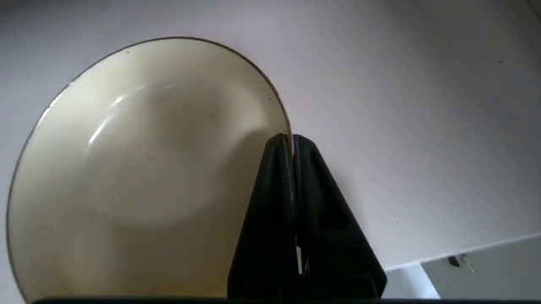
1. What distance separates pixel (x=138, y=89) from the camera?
17.2 cm.
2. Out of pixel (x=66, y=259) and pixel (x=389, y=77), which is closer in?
Pixel (x=66, y=259).
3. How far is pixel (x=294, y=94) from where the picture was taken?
17.7 cm.
